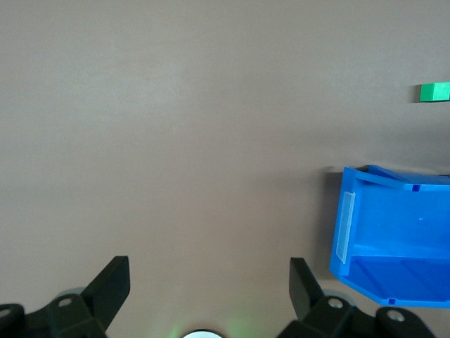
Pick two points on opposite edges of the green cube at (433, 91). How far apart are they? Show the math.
Physical size ≈ 3.6 cm
Endpoints: (433, 83), (434, 102)
Size in pixels = sqrt((434 - 433)^2 + (102 - 83)^2) = 19 px
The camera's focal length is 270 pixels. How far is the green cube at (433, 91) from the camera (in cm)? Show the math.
Depth = focal length * physical size / size in pixels = 270 * 3.6 / 19 = 51.2 cm
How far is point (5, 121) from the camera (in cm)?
59.1
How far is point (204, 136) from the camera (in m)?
0.587
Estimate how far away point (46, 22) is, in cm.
54.5
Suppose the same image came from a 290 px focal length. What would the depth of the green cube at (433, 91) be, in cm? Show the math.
Depth = focal length * physical size / size in pixels = 290 * 3.6 / 19 = 54.9 cm
